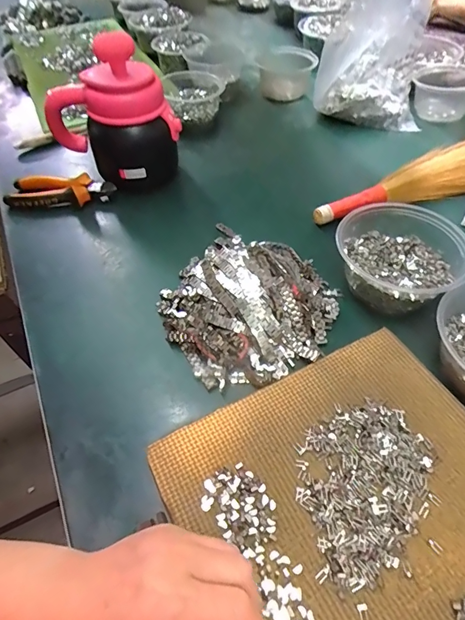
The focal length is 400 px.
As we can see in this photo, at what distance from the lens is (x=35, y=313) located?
16.71 inches

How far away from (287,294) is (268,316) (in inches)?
1.44

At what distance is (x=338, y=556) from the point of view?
11.03 inches

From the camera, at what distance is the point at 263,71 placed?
2.354 feet

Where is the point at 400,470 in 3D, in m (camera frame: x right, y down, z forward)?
(0.134, 0.128, 0.316)

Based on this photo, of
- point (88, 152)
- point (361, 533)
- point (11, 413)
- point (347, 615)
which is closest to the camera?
point (347, 615)

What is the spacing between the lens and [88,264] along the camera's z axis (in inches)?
18.48

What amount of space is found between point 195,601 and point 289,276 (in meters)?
0.29

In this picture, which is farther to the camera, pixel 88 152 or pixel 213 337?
pixel 88 152

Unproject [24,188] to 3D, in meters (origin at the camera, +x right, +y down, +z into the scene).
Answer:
(-0.297, -0.173, 0.565)

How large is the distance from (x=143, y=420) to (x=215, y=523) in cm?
11.1

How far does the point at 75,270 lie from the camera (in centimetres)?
46.0

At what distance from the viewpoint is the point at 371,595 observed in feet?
0.88

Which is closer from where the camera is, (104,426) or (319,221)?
(104,426)

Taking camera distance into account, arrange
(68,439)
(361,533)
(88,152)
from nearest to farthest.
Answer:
1. (361,533)
2. (68,439)
3. (88,152)

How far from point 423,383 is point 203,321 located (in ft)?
0.71

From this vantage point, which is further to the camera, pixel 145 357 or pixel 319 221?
pixel 319 221

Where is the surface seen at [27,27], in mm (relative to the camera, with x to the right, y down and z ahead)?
(-457, -629, 883)

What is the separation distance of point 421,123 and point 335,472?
618mm

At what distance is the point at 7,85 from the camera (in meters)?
0.76

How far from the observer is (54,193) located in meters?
0.54

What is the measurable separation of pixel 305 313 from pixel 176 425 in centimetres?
16.6

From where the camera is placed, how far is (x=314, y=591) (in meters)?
0.27
